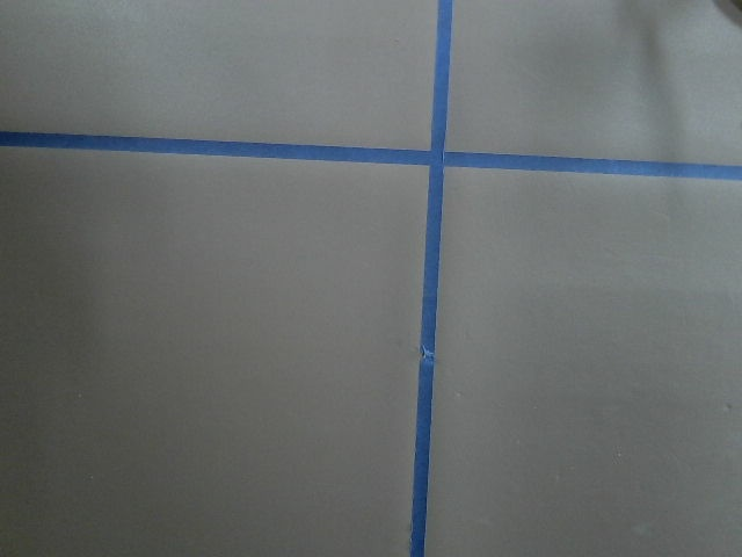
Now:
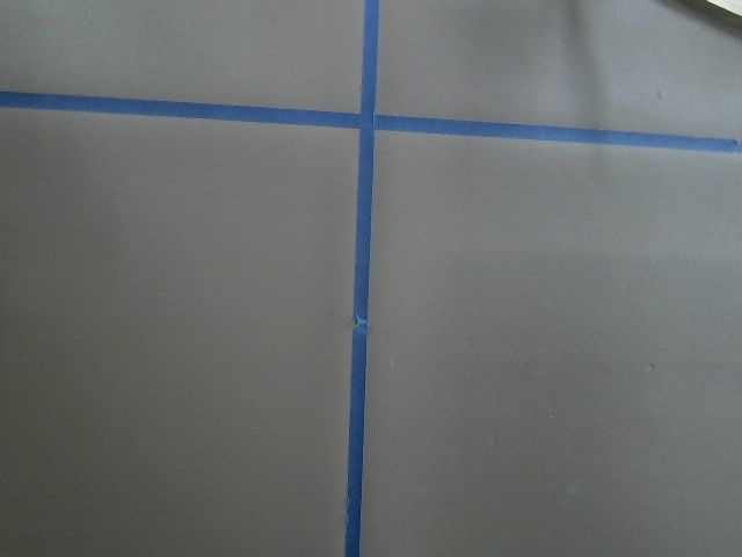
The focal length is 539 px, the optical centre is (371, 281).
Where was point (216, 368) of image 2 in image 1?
[290, 393]
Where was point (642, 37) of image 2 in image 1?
[725, 66]
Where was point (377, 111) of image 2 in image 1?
[447, 148]
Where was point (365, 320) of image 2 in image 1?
[432, 352]
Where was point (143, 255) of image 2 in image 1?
[225, 287]
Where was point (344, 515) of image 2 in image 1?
[409, 540]
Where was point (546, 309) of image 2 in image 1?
[616, 345]
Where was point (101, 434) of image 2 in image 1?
[185, 451]
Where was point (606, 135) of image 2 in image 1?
[684, 168]
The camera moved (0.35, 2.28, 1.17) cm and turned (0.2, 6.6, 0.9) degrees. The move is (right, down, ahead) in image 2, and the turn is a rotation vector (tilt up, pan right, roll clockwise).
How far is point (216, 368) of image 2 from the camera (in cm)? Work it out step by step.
Same point in image 1: (290, 393)
Lens distortion: small
Without the rotation = (290, 393) rotated by (-0.2, -6.6, -0.9) degrees = (227, 399)
Disparity in y = 399 - 368 = 31 px
Pixels from centre = 399 - 281 = 118 px
Depth = (focal length * move down - pixels from centre * move ahead) / disparity = (539 * 2.28 - 118 * 1.17) / 31 = (1228.92 - 138.06) / 31 = 1090.86 / 31 = 35.2 cm
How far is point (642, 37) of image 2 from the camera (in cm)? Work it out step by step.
Same point in image 1: (725, 66)
Lens distortion: small
Without the rotation = (725, 66) rotated by (-0.2, -6.6, -0.9) degrees = (639, 77)
Disparity in y = 77 - 37 = 40 px
Pixels from centre = 77 - 281 = -204 px
Depth = (focal length * move down - pixels from centre * move ahead) / disparity = (539 * 2.28 - (-204) * 1.17) / 40 = (1228.92 - (-238.68)) / 40 = 1467.6 / 40 = 36.7 cm
